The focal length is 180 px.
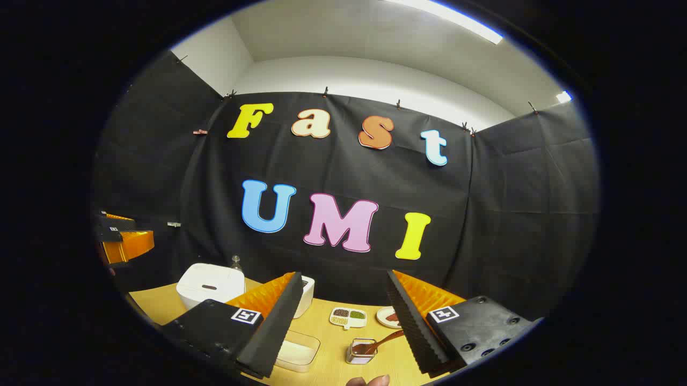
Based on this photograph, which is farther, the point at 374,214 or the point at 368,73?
the point at 368,73

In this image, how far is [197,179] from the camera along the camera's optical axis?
29.08 inches

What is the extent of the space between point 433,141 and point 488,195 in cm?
51.6

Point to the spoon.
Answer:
[382, 342]

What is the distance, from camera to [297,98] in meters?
0.940

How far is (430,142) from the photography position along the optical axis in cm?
93.2

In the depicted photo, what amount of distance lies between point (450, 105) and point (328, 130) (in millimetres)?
1151

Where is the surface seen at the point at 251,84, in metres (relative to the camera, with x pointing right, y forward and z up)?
(-0.666, 0.838, 0.917)

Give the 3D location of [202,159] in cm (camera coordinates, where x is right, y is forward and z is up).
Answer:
(-85.7, 74.7, 25.5)

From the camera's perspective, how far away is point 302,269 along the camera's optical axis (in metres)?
0.848

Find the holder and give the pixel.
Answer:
[360, 351]

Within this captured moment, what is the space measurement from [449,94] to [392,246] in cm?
164.4

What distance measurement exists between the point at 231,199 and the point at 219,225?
0.626ft

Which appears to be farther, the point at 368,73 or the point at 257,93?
the point at 368,73

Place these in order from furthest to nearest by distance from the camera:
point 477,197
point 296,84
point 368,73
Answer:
point 368,73 > point 296,84 > point 477,197

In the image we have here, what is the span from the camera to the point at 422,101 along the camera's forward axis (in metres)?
1.089

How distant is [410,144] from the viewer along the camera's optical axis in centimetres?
93.3

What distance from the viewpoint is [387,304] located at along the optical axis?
0.808 m

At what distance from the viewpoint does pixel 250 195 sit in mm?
861
